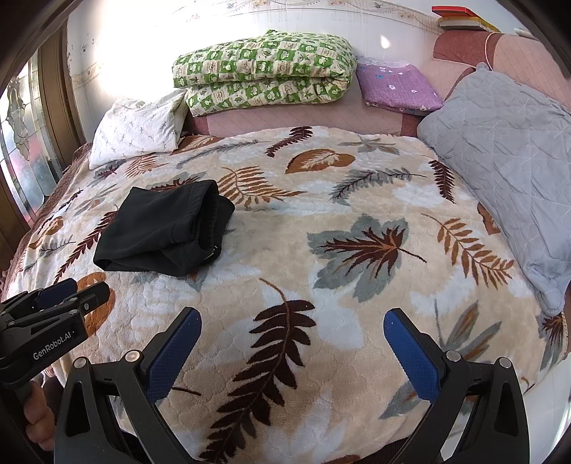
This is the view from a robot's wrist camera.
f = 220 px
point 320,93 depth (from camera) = 47.2 cm
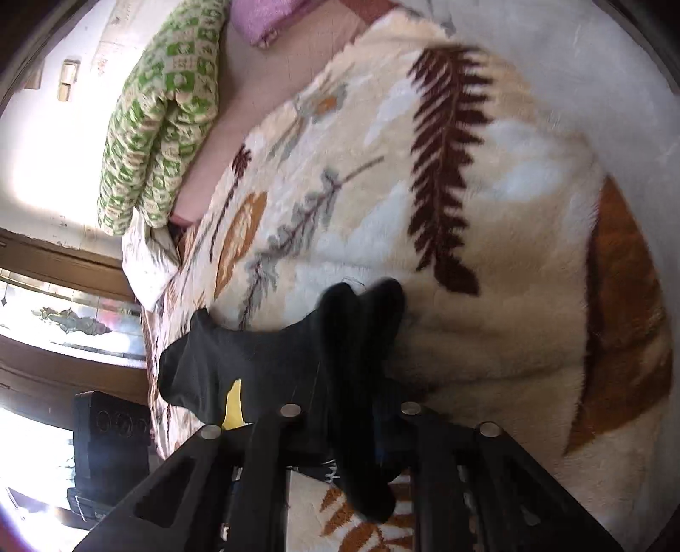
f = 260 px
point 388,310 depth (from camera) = 11.8 cm
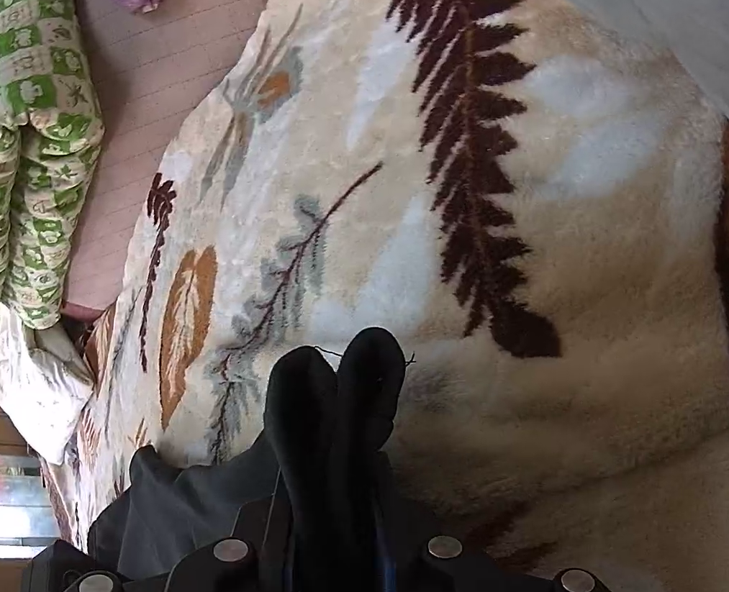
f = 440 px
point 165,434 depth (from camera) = 34.2 cm
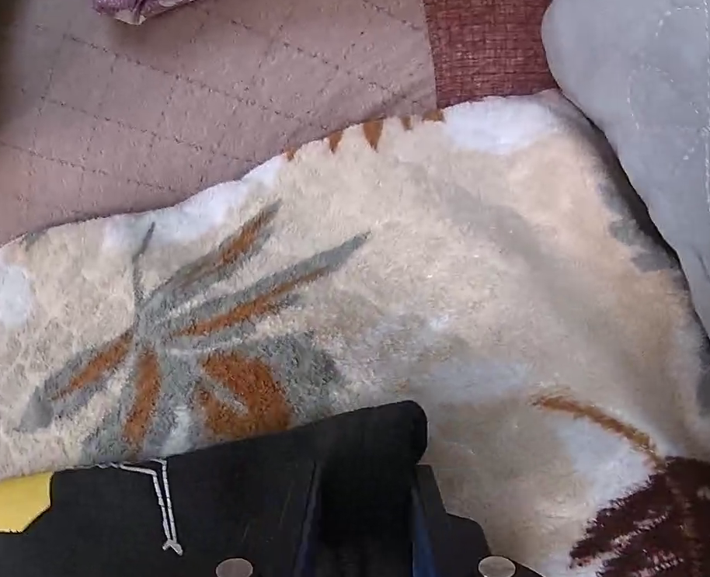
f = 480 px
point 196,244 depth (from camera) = 21.3 cm
